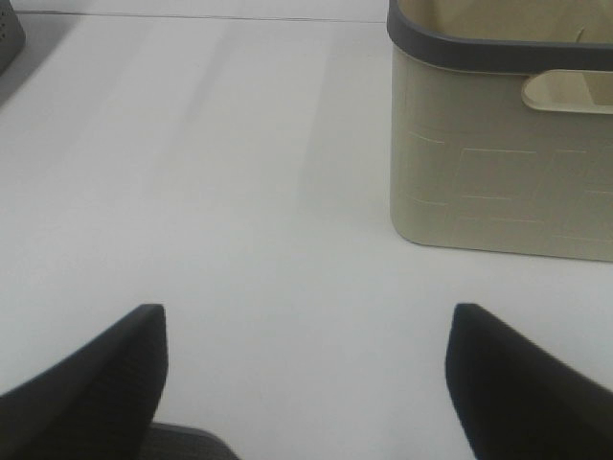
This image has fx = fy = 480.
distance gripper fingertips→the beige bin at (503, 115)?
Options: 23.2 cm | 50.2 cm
23.2 cm
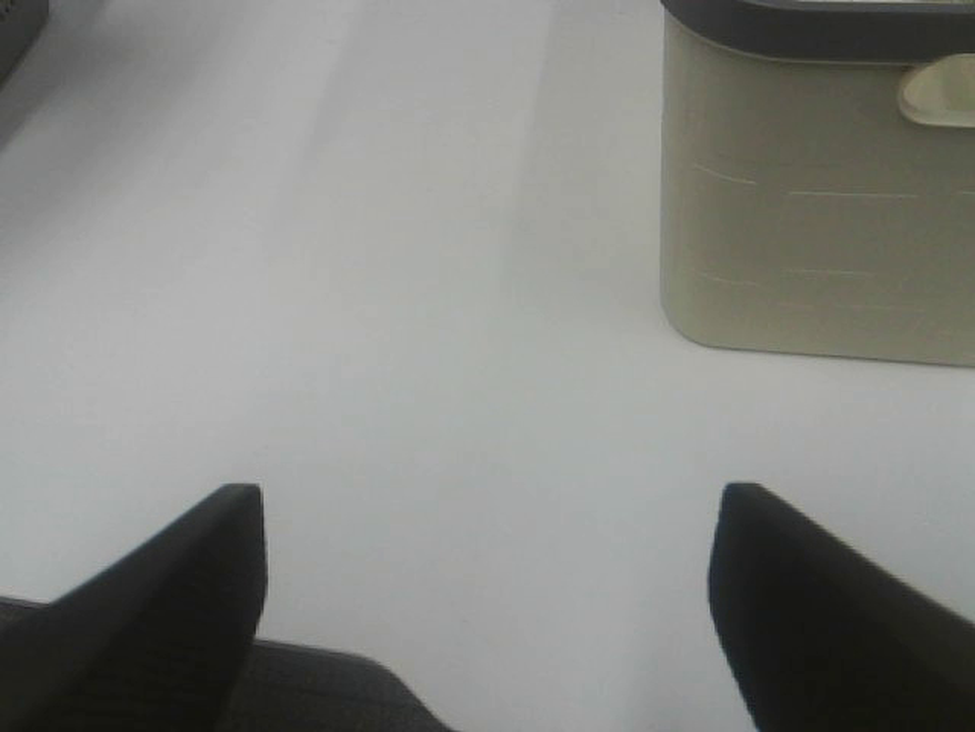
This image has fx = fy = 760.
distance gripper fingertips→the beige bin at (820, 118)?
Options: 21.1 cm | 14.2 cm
21.1 cm
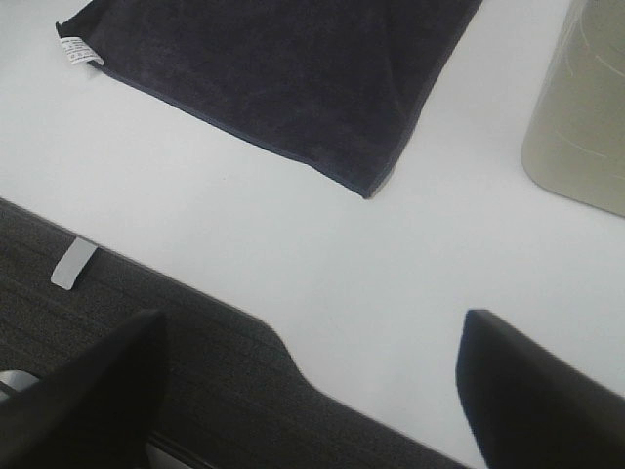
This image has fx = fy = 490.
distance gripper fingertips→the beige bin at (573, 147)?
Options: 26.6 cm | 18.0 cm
26.6 cm
